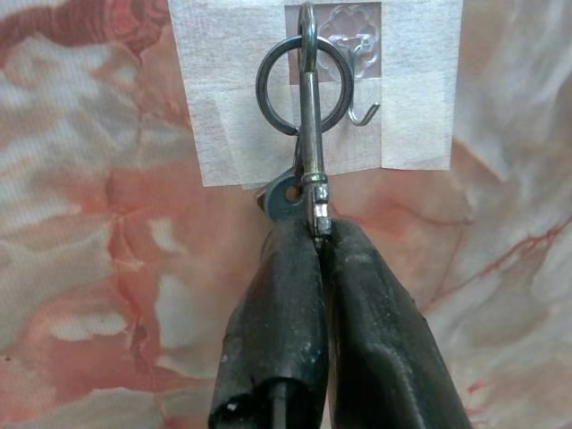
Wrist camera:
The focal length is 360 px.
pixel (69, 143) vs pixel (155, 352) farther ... pixel (155, 352)
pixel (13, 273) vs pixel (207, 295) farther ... pixel (207, 295)
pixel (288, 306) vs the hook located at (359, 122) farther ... the hook located at (359, 122)
